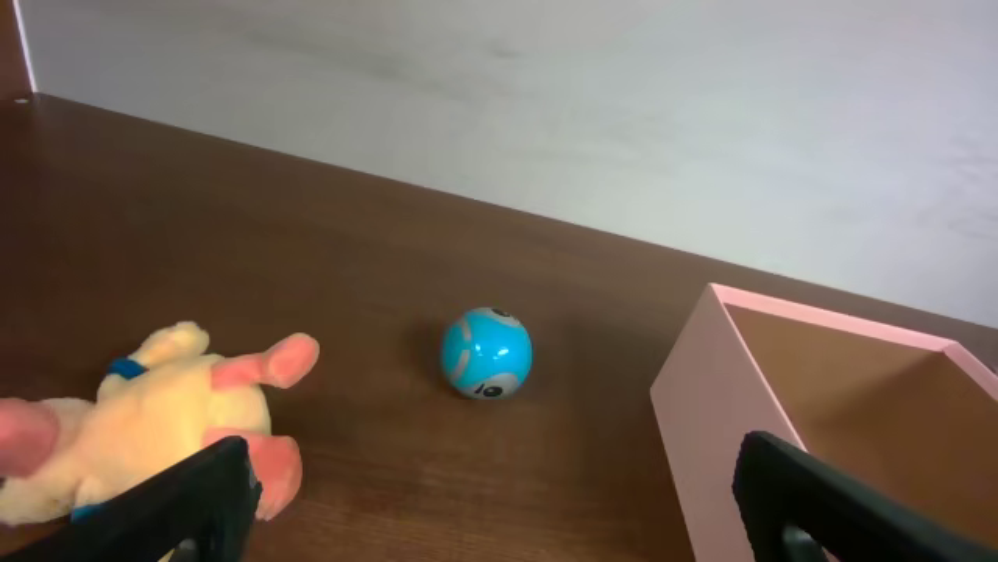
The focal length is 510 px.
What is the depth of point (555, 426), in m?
0.34
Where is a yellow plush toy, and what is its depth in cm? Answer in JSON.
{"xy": [84, 447], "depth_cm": 21.7}
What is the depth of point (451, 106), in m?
0.57
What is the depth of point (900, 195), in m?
0.59
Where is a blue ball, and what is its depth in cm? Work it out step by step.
Pixel: (487, 358)
Opposite edges: (486, 308), (486, 398)
Apparent size = 398 − 308 = 90 px
Real size ≈ 5.7 cm
Distance = focal length × real size / apparent size = 510 × 5.7 / 90 = 32.3 cm
